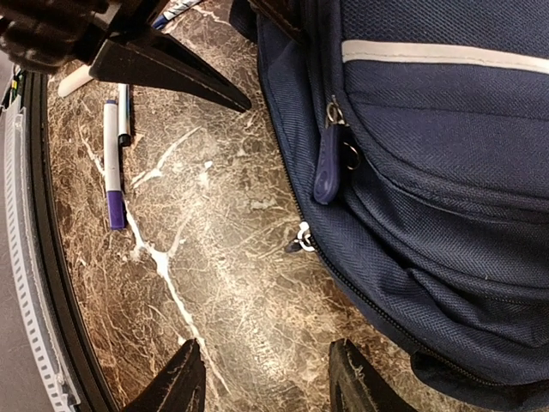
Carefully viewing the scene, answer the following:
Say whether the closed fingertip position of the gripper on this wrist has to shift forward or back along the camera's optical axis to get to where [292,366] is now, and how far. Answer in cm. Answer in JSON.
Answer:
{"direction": "forward", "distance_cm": 6.4}

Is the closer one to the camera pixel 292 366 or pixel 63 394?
pixel 292 366

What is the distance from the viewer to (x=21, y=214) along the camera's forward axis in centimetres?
27.2

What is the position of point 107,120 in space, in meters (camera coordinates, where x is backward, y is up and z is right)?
(-0.226, 0.076, -0.141)

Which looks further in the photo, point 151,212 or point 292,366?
point 151,212

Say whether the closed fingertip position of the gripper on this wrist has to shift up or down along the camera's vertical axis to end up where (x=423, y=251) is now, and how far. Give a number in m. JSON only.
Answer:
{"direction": "up", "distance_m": 0.036}

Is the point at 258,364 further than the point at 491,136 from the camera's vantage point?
Yes

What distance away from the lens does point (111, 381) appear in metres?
0.20

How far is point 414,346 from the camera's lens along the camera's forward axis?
98 mm

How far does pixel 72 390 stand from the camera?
0.21 m

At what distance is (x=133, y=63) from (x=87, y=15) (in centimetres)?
3.0

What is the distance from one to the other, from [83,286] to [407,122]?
26.7 cm

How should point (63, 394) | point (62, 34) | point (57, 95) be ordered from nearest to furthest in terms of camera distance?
1. point (62, 34)
2. point (63, 394)
3. point (57, 95)

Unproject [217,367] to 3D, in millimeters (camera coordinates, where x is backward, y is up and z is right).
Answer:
(-171, -106, -32)

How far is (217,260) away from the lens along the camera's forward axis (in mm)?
183

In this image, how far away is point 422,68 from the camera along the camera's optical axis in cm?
8.4

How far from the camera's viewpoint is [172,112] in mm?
215

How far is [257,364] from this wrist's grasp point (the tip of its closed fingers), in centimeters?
8.4

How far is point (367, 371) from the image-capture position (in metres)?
0.07

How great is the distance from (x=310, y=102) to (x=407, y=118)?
1.87 inches

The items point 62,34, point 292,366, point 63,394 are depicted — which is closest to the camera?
point 62,34

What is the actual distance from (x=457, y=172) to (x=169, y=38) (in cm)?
15.4

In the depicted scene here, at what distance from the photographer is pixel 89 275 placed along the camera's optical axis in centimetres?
21.9

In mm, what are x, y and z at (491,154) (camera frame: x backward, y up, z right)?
(-76, 17, 74)

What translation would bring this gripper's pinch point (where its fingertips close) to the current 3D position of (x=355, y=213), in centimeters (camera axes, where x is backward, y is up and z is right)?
(-1.5, 4.9, 3.3)

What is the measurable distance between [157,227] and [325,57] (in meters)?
0.16
